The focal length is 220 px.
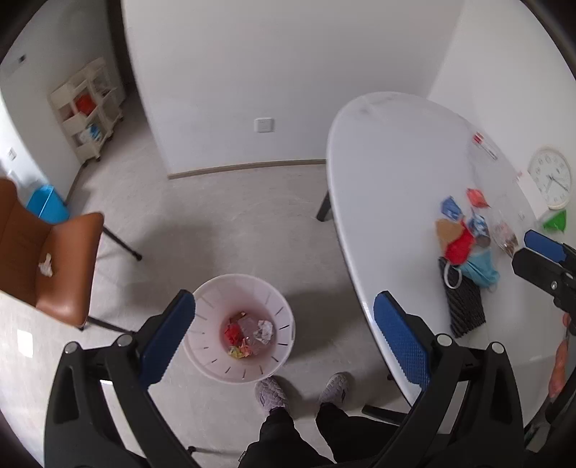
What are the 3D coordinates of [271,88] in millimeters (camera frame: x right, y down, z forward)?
(-57, -722, 921)

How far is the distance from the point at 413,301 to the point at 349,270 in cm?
10.8

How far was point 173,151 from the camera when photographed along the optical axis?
113.7 centimetres

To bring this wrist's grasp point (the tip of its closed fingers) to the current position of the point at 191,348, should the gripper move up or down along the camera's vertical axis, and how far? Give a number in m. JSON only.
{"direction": "down", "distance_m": 0.218}

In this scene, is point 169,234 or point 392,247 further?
point 169,234

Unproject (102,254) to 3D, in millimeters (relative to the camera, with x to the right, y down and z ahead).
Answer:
(-1093, 122, 1005)

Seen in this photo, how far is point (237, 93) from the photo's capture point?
0.917m

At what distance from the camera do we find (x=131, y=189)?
1252mm

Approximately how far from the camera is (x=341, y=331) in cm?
94.1

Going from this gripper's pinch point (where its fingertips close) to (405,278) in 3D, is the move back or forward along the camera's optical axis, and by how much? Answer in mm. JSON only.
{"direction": "forward", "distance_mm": 152}

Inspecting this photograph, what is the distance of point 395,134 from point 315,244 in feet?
2.501

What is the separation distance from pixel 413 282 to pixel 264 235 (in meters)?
0.929

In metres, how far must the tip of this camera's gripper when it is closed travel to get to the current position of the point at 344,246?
0.195

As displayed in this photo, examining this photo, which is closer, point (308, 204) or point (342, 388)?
point (342, 388)

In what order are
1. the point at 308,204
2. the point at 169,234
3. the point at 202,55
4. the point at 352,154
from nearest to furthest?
the point at 352,154
the point at 202,55
the point at 169,234
the point at 308,204

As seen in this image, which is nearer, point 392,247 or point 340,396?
point 392,247

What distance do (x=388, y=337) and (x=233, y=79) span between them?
3.677 ft

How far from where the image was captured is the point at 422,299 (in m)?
0.267

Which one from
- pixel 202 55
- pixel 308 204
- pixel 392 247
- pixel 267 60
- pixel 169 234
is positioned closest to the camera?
pixel 392 247

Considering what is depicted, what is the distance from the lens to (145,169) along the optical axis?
4.411 feet

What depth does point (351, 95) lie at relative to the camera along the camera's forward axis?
1.007 m

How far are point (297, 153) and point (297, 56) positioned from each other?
661mm

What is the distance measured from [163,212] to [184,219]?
0.157 metres

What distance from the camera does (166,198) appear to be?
4.053ft

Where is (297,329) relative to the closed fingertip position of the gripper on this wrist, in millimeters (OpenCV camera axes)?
(65, 392, 805)

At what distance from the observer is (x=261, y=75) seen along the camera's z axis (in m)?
0.848

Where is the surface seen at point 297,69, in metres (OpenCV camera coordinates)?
(0.071, -0.787, 0.844)
